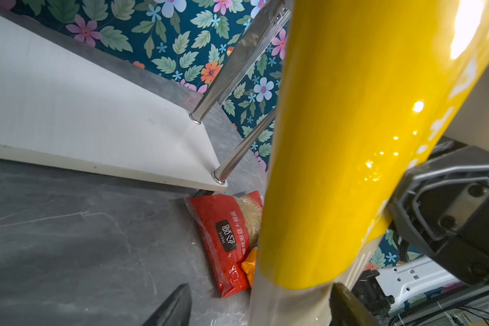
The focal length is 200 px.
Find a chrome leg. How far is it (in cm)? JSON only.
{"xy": [255, 39], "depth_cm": 37.5}
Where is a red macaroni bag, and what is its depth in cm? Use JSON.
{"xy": [227, 216], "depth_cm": 35.3}
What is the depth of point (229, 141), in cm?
68.2
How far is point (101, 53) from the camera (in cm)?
45.8
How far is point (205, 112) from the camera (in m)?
0.440
